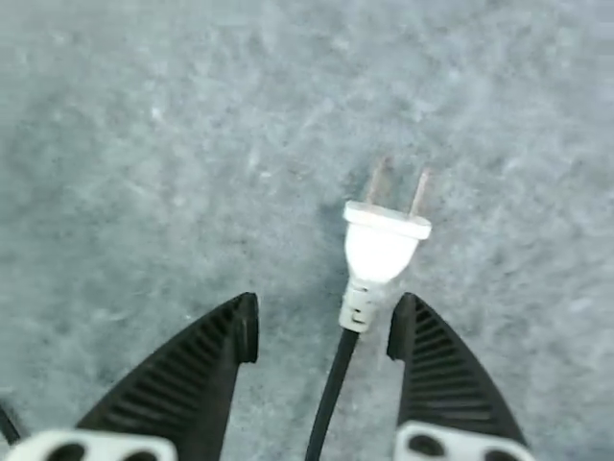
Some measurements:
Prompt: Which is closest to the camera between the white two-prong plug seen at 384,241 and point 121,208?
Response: Between the white two-prong plug seen at 384,241 and point 121,208, the one that comes first in depth is the white two-prong plug seen at 384,241.

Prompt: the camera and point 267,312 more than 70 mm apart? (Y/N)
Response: Y

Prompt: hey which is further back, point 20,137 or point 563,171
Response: Measured from the camera, the farther of point 20,137 and point 563,171 is point 20,137.

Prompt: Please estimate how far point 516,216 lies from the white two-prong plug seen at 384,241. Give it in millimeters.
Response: The white two-prong plug seen at 384,241 lies at a distance from point 516,216 of about 39 mm.

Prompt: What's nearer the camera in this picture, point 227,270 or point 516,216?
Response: Of the two, point 227,270 and point 516,216, the one nearest the camera is point 516,216.

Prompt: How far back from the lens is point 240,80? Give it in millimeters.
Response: The range from the camera to point 240,80 is 131 mm.

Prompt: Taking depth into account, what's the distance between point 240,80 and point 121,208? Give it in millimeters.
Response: Going straight from point 240,80 to point 121,208 covers 69 mm.

